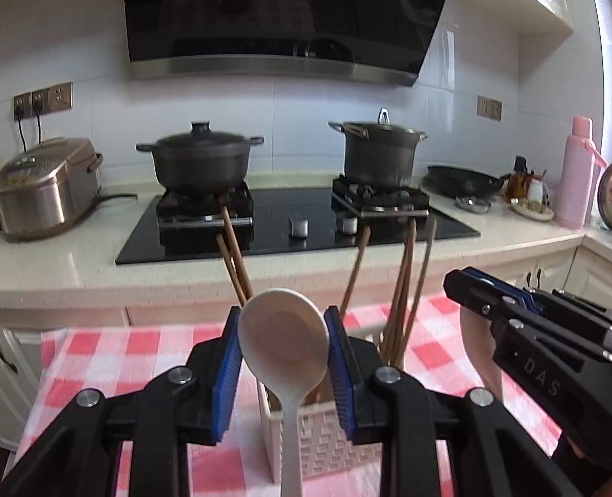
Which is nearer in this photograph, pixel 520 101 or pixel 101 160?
pixel 101 160

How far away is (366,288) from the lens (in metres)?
0.566

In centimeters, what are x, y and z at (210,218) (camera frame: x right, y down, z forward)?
(-20.8, -6.5, 66.2)

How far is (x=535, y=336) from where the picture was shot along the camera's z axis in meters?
0.096

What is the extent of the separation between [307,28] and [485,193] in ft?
2.628

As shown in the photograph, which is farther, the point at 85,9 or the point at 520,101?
the point at 520,101

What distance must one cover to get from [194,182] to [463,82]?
1.166 metres

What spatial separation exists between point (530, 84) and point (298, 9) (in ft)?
3.974

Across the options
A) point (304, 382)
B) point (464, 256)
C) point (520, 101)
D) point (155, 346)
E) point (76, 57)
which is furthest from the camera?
point (520, 101)

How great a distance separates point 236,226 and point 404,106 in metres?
0.823

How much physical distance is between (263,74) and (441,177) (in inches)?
27.69

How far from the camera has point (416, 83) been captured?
103.7cm

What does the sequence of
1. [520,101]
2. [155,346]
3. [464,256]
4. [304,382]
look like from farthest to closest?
[520,101] > [464,256] > [155,346] > [304,382]

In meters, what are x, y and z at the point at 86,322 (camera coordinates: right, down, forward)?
(-0.386, 0.135, 0.449)

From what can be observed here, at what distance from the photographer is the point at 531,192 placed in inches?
39.03

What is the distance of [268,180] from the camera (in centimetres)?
100.8

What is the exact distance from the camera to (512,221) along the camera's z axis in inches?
32.76

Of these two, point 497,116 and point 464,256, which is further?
point 497,116

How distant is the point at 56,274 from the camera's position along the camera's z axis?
43.3 centimetres

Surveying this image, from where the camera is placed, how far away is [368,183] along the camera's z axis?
76.9 centimetres

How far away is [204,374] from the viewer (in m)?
0.079

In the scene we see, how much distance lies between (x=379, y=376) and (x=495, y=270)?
2.533ft

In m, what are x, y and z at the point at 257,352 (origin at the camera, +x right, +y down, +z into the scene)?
(-0.017, 0.038, 0.109)
